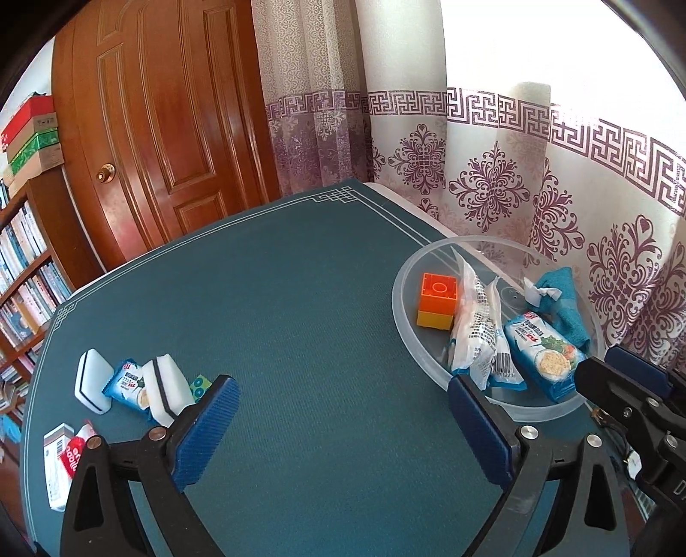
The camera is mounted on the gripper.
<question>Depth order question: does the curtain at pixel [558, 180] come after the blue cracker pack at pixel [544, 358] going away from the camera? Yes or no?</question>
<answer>yes</answer>
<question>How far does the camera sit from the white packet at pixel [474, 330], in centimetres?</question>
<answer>~17.3 cm</answer>
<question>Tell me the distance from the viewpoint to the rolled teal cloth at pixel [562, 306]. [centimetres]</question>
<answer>~19.4 cm</answer>
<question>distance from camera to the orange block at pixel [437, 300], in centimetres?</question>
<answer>~21.1 cm</answer>
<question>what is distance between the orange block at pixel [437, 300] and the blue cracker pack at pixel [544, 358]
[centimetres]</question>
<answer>~10.4 cm</answer>
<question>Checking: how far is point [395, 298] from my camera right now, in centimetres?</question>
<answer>~22.6 cm</answer>
